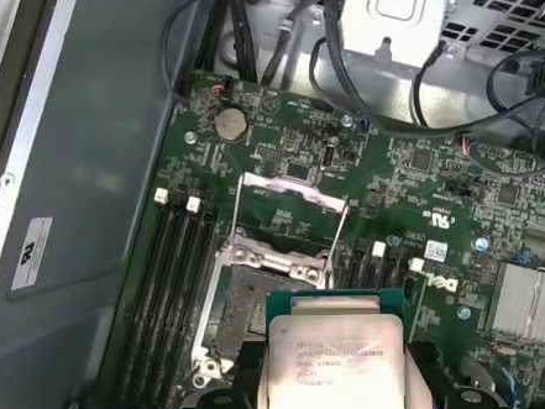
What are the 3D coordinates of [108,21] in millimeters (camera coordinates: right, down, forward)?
(-71, -79, 211)

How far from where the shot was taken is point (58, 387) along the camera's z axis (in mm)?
284

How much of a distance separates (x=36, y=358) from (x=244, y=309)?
0.115 meters

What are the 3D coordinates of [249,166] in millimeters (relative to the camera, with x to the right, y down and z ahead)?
(-15, -25, 314)

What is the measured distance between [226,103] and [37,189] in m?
0.144

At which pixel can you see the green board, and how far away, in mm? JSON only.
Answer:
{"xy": [461, 182], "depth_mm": 301}

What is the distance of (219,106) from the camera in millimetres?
316

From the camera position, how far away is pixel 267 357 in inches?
6.09

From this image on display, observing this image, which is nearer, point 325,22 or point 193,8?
point 325,22

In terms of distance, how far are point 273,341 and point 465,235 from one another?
188mm

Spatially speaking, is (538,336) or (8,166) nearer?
(8,166)

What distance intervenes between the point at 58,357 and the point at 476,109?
289 mm

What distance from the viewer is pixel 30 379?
0.810ft

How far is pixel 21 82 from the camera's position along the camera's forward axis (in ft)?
0.563

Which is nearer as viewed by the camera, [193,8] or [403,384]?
[403,384]

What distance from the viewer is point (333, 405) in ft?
0.509

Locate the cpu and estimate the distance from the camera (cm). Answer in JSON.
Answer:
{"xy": [334, 378], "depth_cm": 15.5}

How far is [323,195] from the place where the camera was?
0.994 ft

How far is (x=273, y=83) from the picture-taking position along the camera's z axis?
329mm
